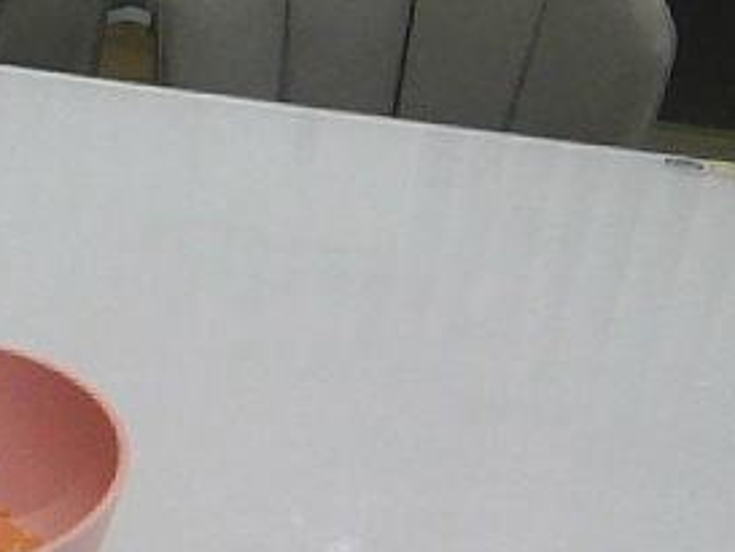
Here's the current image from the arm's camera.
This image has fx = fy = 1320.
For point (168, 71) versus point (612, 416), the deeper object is point (168, 71).
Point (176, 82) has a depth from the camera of one hundred twenty-five centimetres.
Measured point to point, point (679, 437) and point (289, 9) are eighty-four centimetres apart.
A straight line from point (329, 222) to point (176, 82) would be fifty-seven centimetres long.
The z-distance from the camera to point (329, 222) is seventy-three centimetres.
